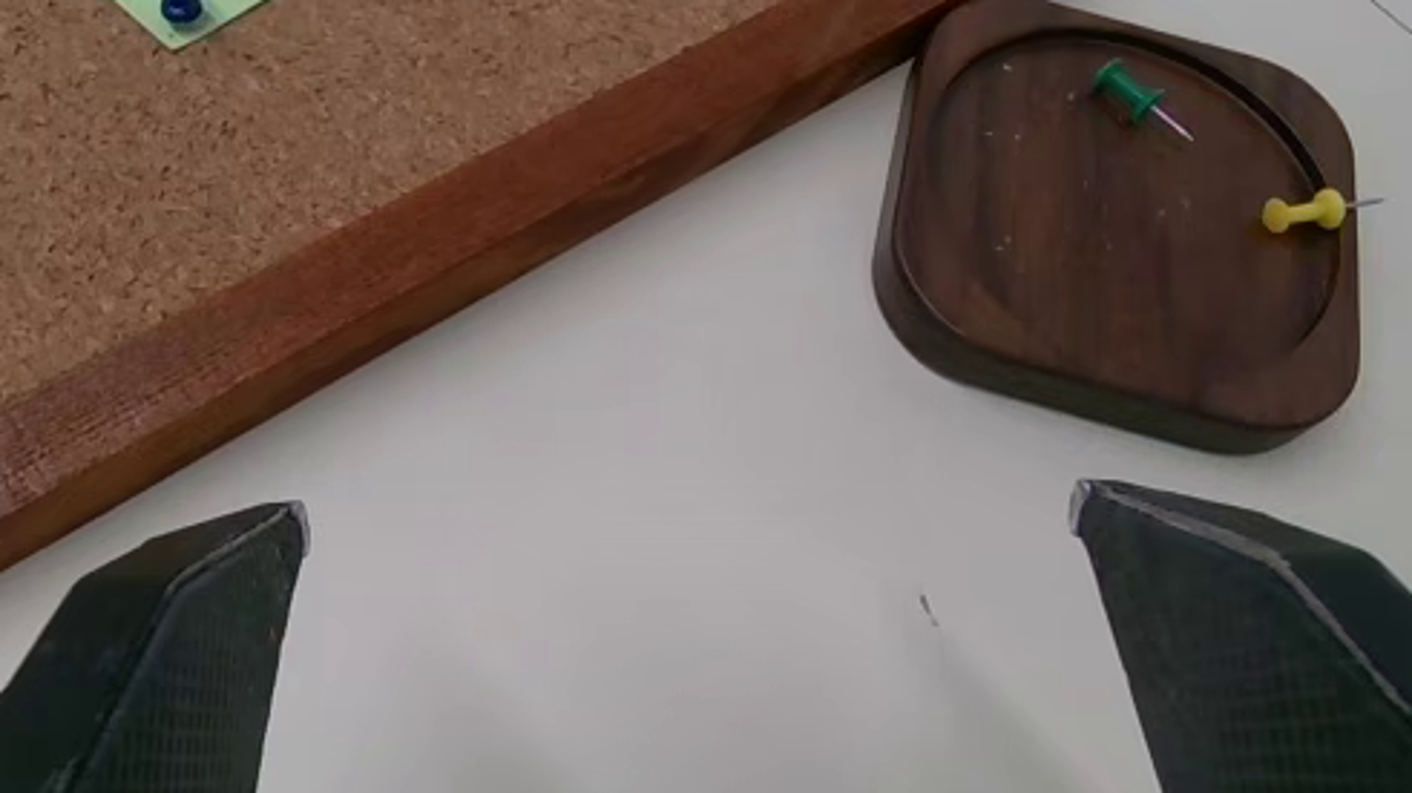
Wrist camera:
The breadth of the dark wooden tray at (1076, 260) is about 86 mm.
As the crow flies, the dark blue pushpin at (182, 7) to the dark wooden tray at (1076, 260) is 171 mm.
